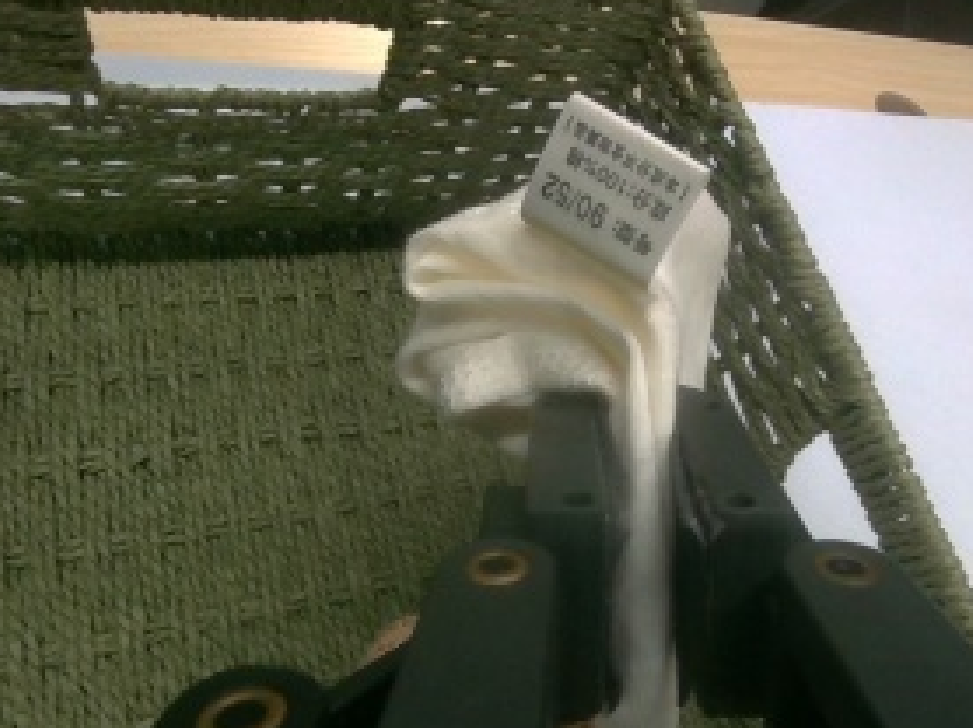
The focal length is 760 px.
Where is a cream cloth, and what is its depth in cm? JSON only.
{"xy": [544, 313], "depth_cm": 10.9}
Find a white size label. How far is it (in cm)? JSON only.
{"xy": [614, 187], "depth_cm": 10.1}
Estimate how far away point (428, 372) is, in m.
0.120
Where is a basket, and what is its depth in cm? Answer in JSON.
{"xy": [71, 509], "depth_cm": 21.6}
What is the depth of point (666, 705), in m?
0.091
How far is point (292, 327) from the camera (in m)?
0.263
